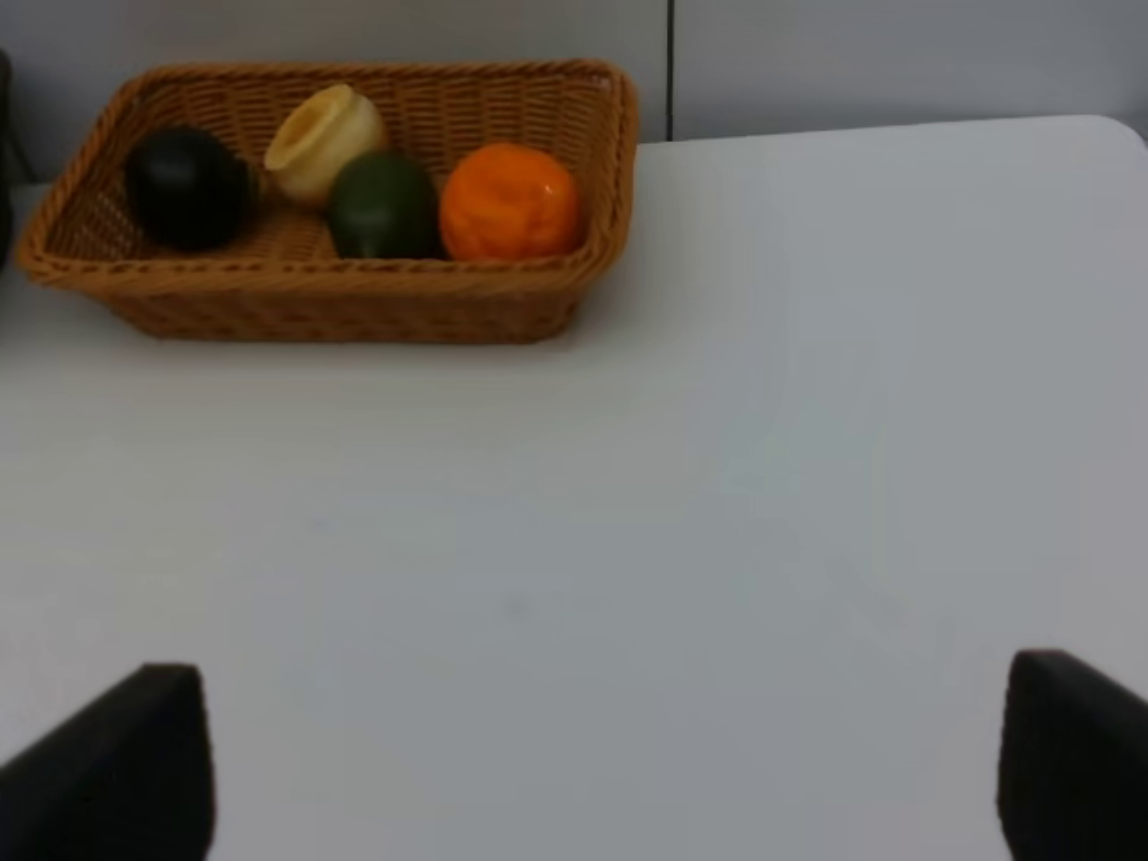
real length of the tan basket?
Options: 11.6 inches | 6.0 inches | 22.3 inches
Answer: 11.6 inches
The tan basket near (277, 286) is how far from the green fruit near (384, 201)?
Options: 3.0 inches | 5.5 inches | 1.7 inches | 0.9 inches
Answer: 3.0 inches
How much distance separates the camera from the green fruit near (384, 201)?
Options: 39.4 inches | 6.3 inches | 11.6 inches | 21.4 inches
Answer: 21.4 inches
